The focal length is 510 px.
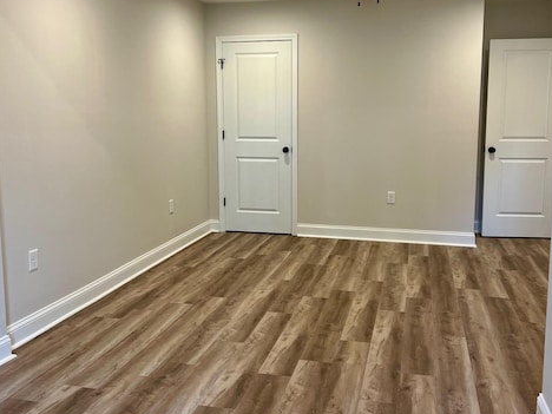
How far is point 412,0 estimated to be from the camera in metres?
4.94

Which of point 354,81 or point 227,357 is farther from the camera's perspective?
point 354,81

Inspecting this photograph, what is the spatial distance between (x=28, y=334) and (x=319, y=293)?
6.45 ft

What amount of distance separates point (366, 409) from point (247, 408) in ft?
1.80

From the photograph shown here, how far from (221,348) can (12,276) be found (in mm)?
1281

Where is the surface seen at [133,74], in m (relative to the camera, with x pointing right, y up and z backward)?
(-1.16, 1.08, -4.14)

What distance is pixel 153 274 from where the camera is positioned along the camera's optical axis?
4372 mm

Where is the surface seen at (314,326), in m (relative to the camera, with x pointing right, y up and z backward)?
(0.25, -0.76, -3.33)

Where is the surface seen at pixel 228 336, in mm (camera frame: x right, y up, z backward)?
(-291, -789, -3188)

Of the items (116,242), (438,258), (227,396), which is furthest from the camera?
(438,258)

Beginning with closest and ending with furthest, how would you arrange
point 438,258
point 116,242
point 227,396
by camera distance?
point 227,396, point 116,242, point 438,258

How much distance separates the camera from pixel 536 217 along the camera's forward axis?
5.42 meters

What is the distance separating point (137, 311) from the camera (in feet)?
11.7

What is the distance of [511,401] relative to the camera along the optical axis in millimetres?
2458

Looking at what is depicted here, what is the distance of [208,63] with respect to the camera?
18.3 ft

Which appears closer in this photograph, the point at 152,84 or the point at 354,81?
the point at 152,84

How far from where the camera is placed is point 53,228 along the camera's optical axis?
132 inches

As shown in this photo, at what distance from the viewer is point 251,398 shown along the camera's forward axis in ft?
8.27

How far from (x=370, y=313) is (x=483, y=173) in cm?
286

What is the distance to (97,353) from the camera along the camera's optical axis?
2987 millimetres

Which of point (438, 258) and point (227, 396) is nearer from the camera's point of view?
point (227, 396)

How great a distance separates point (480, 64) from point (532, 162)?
4.08ft

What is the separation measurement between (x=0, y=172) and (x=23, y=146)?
229 mm
